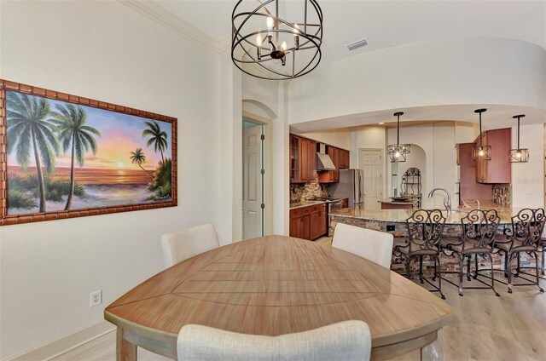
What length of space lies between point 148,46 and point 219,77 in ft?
2.92

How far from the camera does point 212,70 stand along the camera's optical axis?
9.85 feet

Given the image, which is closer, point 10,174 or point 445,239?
point 10,174

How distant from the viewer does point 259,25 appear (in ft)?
8.58

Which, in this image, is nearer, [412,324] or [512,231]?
[412,324]

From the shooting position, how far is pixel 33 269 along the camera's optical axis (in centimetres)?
171

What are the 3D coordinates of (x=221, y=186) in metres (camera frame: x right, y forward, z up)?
(-0.66, 3.07, -0.07)

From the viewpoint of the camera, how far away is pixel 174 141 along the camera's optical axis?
8.47 ft

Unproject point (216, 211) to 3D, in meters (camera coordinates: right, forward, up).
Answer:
(-0.72, 3.05, -0.39)

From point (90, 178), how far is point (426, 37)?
12.5ft

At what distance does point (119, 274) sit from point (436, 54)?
4.18 m

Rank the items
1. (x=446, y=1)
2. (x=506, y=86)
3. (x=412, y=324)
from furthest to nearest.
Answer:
(x=506, y=86)
(x=446, y=1)
(x=412, y=324)

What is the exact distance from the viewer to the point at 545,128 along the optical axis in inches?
150

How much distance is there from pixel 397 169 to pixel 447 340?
760 centimetres

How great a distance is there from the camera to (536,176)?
393 cm

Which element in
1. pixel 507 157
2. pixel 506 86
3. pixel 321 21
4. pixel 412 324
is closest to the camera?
pixel 412 324

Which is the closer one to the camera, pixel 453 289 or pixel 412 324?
pixel 412 324

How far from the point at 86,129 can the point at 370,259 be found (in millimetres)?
2434

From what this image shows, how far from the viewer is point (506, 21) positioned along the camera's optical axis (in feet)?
8.29

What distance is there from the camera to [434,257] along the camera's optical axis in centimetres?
308

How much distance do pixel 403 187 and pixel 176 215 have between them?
8224mm

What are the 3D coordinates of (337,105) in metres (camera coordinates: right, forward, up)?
(0.93, 3.49, 1.09)

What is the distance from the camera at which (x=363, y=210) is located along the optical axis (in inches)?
156
